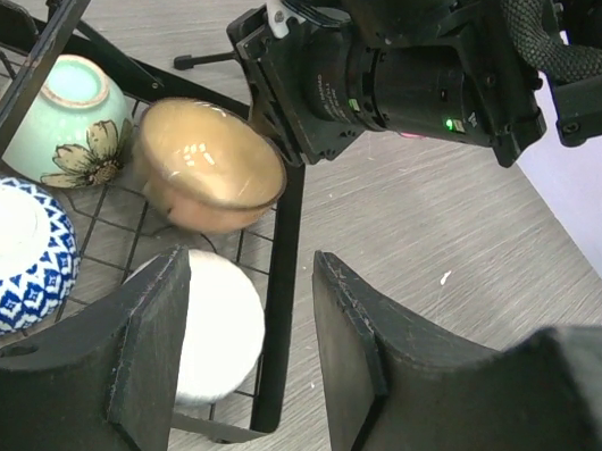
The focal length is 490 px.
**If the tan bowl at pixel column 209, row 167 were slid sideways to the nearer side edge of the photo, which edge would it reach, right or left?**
left

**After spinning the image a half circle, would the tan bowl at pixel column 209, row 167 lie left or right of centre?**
right

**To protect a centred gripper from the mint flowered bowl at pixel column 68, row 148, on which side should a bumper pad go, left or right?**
left

